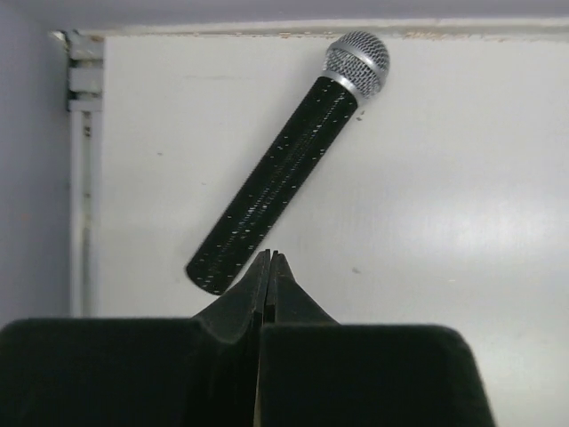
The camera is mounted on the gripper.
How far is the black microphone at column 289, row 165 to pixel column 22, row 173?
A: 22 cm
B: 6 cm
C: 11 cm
A
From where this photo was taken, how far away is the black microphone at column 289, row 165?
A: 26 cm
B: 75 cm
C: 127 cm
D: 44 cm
A
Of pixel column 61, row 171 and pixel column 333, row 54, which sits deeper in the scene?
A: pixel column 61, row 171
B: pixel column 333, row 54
A
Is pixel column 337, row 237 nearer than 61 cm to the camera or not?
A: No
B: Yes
B
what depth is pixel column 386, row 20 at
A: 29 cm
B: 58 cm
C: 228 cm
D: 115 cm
A
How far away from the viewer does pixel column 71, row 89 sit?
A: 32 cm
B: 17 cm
A
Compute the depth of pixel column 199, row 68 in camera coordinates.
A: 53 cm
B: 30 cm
B
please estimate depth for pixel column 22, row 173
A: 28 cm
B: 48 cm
A
